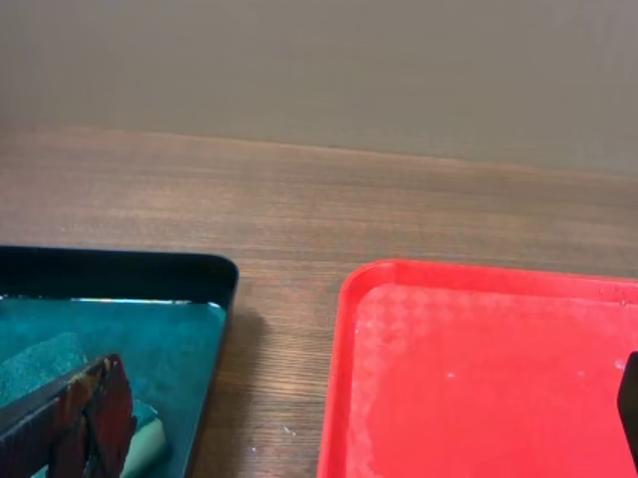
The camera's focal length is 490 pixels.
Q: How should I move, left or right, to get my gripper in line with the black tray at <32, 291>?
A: left
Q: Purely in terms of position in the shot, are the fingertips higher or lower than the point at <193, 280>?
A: lower
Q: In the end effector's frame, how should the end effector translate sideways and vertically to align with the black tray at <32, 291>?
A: 23.9cm left and 12.9cm down
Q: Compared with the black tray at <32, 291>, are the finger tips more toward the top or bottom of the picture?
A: bottom
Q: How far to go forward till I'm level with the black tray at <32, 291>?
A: 20.6cm
